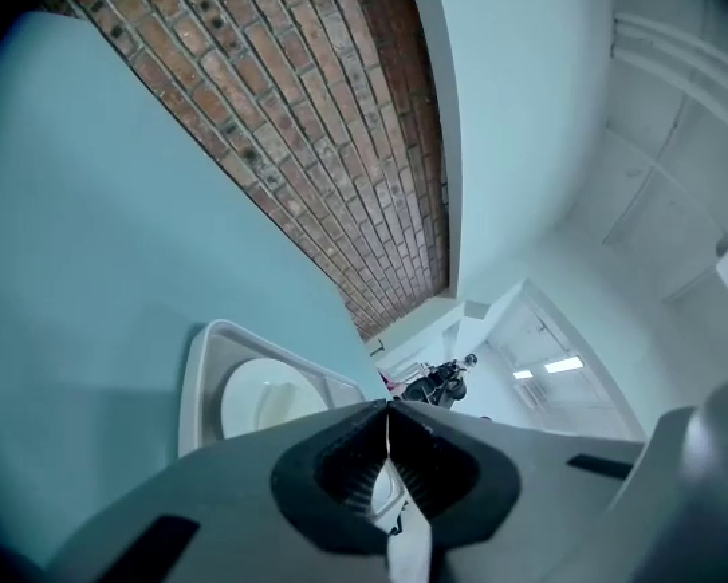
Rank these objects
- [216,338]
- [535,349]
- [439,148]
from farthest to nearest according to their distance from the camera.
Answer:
1. [535,349]
2. [439,148]
3. [216,338]

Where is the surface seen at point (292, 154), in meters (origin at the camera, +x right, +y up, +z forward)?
(-0.220, 0.411, 0.540)

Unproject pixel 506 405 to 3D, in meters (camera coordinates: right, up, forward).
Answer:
(3.775, -3.090, 4.201)

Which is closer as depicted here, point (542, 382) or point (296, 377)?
point (296, 377)

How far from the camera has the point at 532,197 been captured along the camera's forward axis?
101.0 centimetres

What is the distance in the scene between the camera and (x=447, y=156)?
67.8cm

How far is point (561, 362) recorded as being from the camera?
2.49 metres

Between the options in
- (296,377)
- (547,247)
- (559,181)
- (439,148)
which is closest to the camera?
(296,377)

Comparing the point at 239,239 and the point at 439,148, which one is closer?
the point at 239,239

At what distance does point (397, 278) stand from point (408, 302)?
15.23 inches

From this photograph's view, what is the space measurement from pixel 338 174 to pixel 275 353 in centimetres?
62.4

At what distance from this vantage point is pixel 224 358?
18.5 centimetres

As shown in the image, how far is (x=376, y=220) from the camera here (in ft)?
2.84

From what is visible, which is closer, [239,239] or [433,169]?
[239,239]

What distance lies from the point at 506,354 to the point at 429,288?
5.00m

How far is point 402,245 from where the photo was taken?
3.495 feet

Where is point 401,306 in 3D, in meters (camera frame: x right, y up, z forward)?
(0.298, -0.118, 1.586)

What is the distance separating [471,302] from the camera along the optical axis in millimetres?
1610

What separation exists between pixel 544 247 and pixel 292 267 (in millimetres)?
2299

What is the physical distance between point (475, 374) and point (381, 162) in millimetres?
5903

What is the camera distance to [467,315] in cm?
188.5

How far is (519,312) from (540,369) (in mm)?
1687

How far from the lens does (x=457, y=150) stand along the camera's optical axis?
1.992 feet
